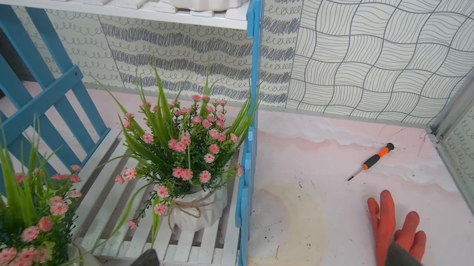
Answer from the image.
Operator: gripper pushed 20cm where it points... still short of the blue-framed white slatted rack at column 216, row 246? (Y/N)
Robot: N
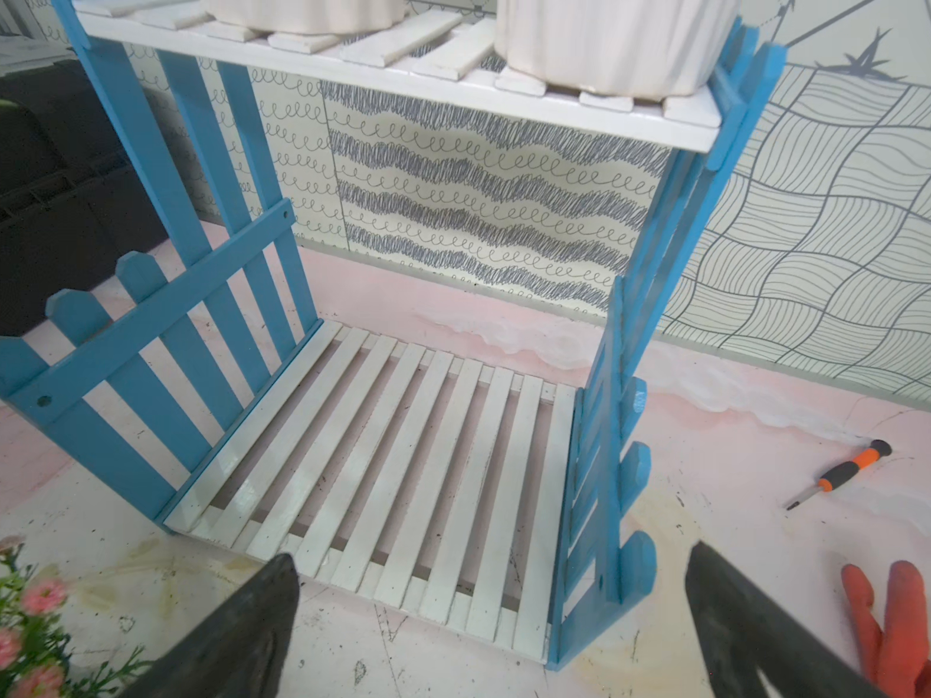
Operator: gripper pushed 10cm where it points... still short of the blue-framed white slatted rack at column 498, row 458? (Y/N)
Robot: Y
